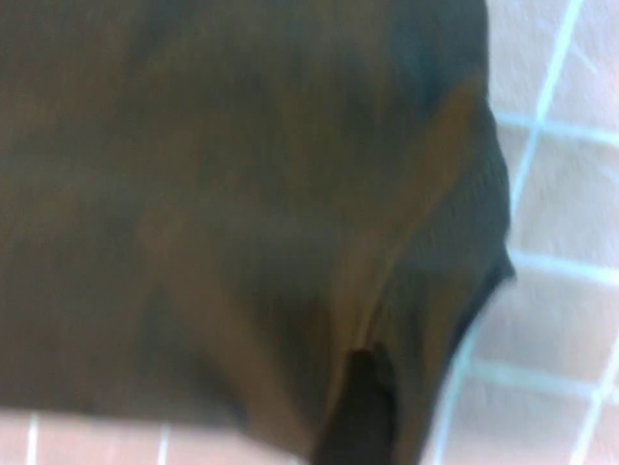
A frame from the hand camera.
Query: depth of the spot at (282,27)
Result: 163 millimetres
Query: Say how far the spot at (592,120) is from the spot at (447,135).
Result: 40 millimetres
Query: How far back from the lens is the spot at (447,135)?
Result: 168 millimetres
Query: What's the distance from my viewpoint to the spot at (102,166)?
Result: 176 millimetres
Query: Work out how far the spot at (592,120) is from the camera's viewpoint.
Result: 166 millimetres
Query: how far away is the spot at (327,184) from the camera in this shot
Result: 174 millimetres
Query: Estimate depth: the spot at (329,137).
Result: 170 millimetres
Query: Estimate how far from the lens the spot at (616,276) is.
Result: 179 millimetres
